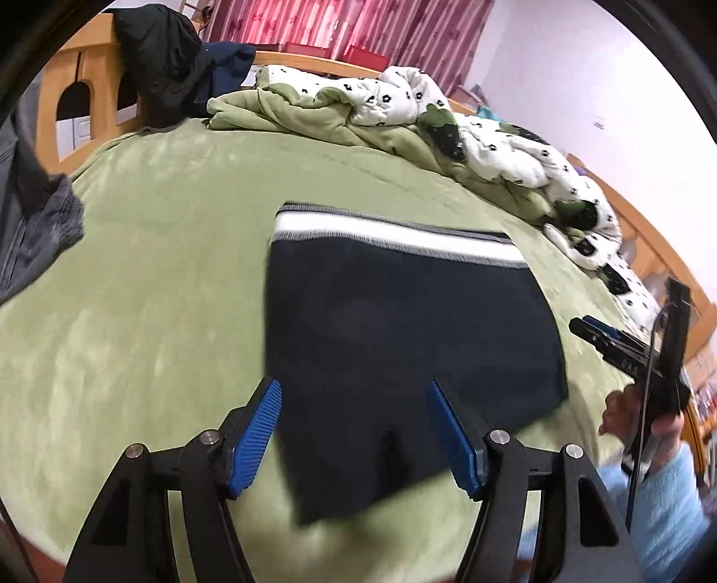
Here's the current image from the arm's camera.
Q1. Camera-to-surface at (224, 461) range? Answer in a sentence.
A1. The camera is 63 mm from the surface at (224, 461).

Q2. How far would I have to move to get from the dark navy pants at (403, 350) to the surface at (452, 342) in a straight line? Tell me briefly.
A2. Approximately 49 mm.

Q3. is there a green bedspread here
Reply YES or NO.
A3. YES

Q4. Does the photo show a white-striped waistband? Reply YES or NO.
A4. YES

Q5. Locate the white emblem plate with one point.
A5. I can't tell, because I don't see any white emblem plate.

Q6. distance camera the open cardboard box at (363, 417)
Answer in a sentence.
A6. This photo doesn't show any open cardboard box.

